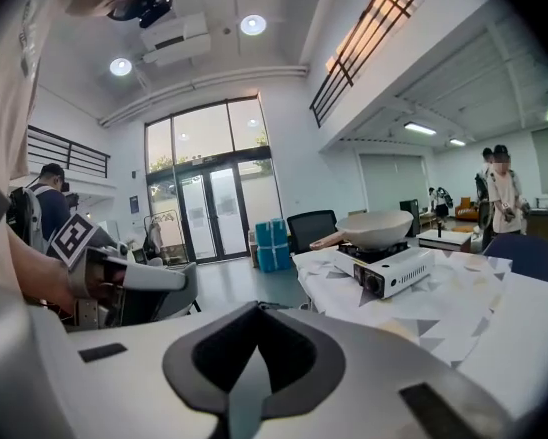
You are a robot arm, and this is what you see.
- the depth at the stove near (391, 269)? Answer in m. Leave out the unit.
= 0.37
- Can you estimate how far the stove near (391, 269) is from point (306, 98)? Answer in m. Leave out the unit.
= 4.95
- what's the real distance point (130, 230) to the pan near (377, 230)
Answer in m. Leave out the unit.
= 5.16
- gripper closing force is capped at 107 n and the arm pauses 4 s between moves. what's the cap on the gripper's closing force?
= 107 n
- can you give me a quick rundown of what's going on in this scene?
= it's a bright indoor room with white walls, a high ceiling and tall glass doors at the back. a table on the right has cookware set out on it, and a gripper is in the foreground. a few people are around, including one on the left and others in the background on the right.
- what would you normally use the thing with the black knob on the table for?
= it's a portable stove, used for heating and cooking food.
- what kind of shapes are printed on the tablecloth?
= mostly triangles
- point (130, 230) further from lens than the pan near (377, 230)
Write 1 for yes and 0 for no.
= 1
